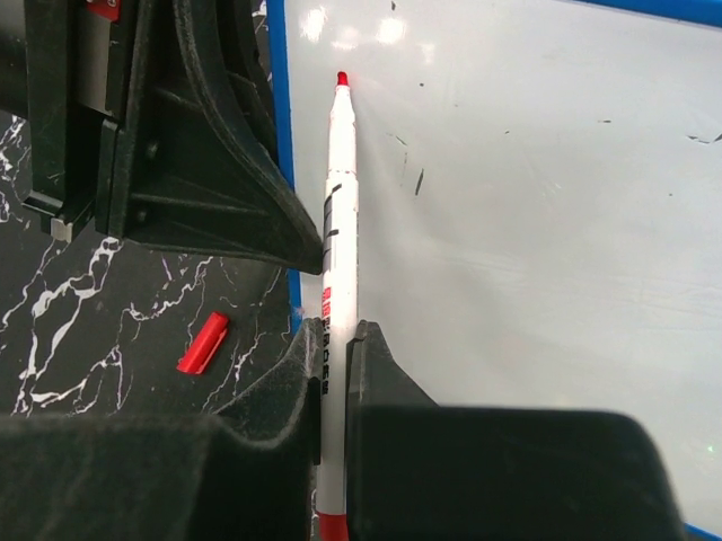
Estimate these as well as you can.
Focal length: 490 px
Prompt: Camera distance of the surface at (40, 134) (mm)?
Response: 142

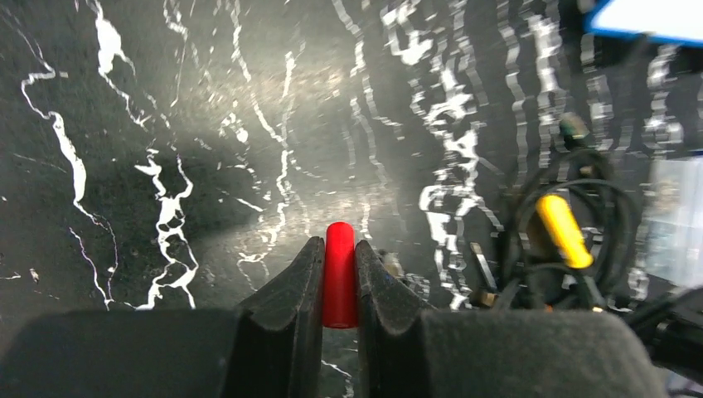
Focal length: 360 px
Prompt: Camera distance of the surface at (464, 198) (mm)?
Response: 296

